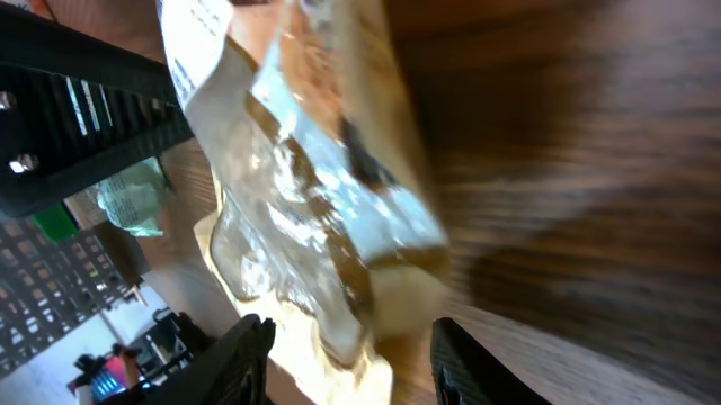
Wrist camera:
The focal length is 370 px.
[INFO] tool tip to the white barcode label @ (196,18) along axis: 3.0 cm
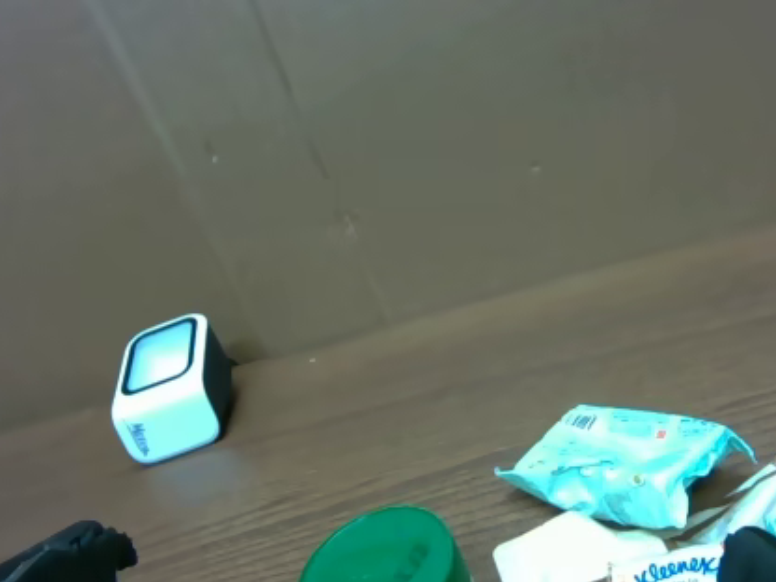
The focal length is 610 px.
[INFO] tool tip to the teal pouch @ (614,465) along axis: 18.6 cm
